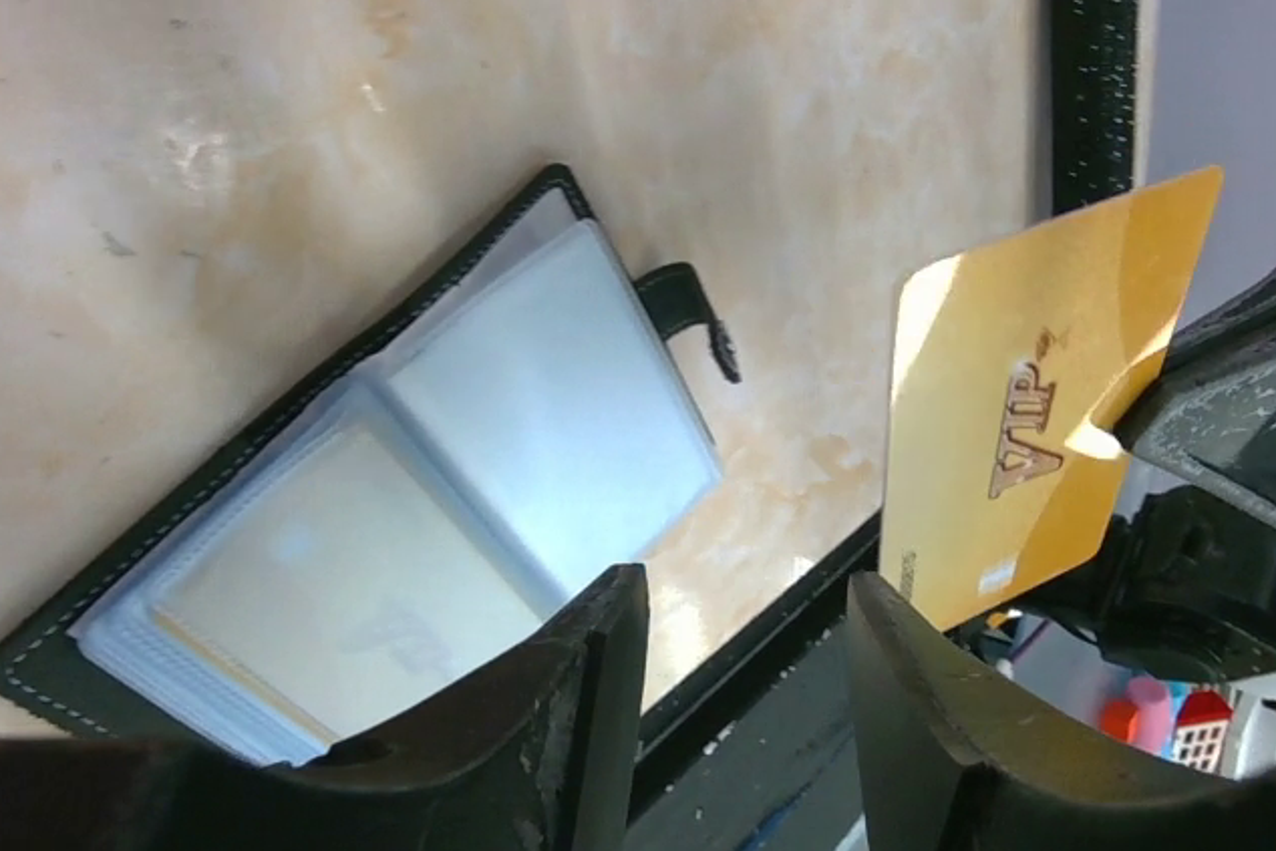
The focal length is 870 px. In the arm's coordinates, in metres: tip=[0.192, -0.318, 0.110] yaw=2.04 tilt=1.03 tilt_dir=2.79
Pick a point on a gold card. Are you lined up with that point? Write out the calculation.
Gold card: at (1037, 318)
Where the gripper would land, going straight down: (450, 504)
Gap right in the picture ≈ 0.016 m
Gap up in the picture ≈ 0.048 m
Picture right, in the arm's axes = (cos(yaw), sin(yaw)) = (cos(2.04), sin(2.04)) = (-0.452, 0.892)
Picture up, in the arm's axes = (-sin(yaw), cos(yaw)) = (-0.892, -0.452)
Move = gap right · picture right + gap up · picture up = 0.016 · (-0.452, 0.892) + 0.048 · (-0.892, -0.452) = (-0.050, -0.007) m
Goal = tip + move = (0.192, -0.318) + (-0.050, -0.007) = (0.142, -0.325) m
Distance to move = √((-0.050)² + (-0.007)²) = 0.050 m
Lined up (within 0.02 m)? 0.050 ≥ 0.02, so no
